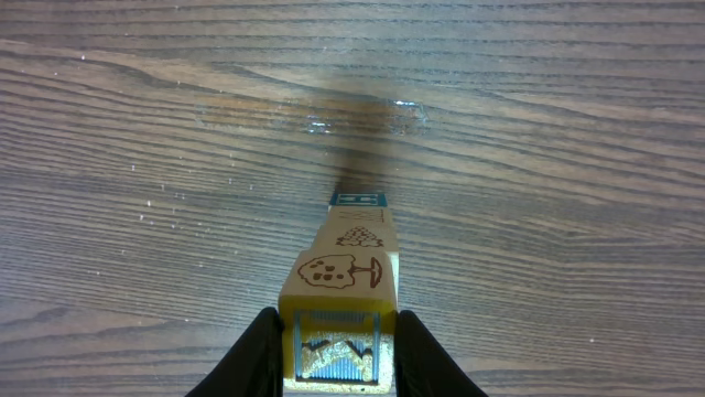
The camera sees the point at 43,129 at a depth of 210 mm.
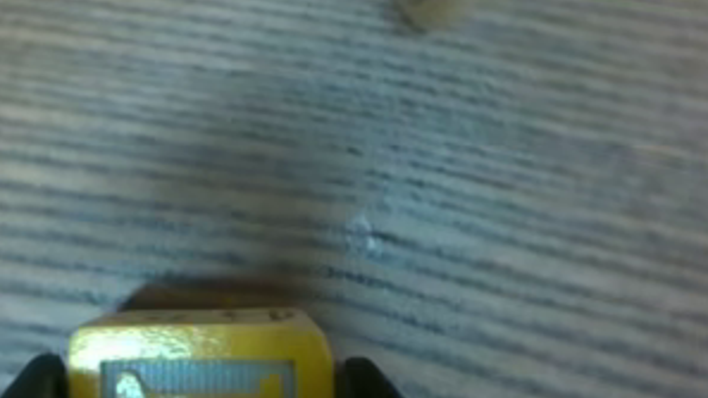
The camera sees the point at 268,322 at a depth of 88 mm.
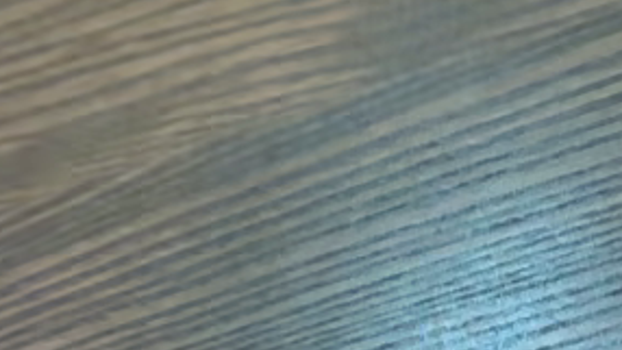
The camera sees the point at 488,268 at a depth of 144 mm.
